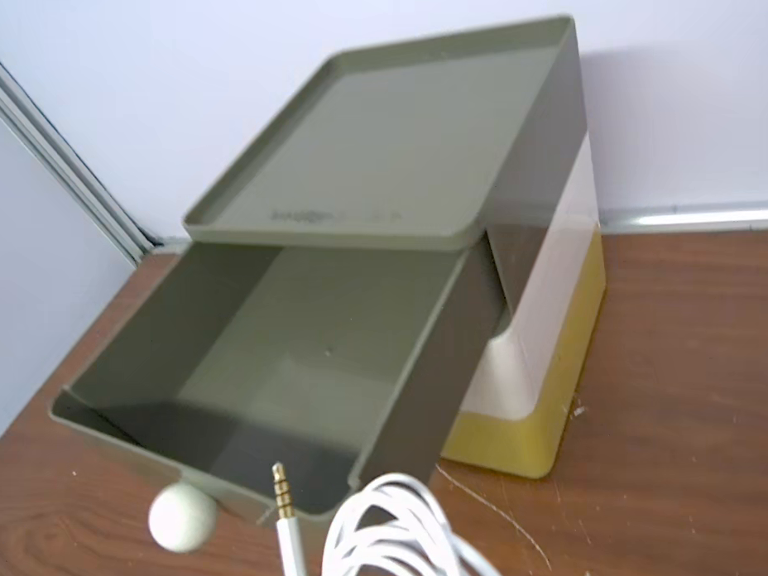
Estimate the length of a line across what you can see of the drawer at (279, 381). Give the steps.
Physical span ≈ 21.4 cm
Opposite edges: (71, 384), (470, 379)
Span in pixels = √((470 - 71)² + (384 - 379)²) = 399 px
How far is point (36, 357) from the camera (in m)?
0.73
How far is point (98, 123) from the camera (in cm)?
66.8
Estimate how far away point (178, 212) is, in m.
0.75
